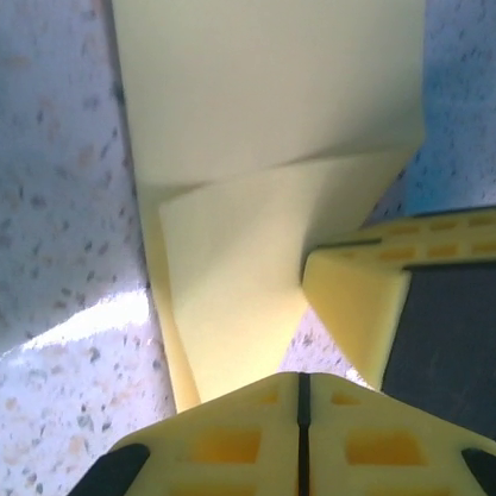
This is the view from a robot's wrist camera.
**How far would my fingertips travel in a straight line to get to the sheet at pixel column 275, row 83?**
approx. 77 mm

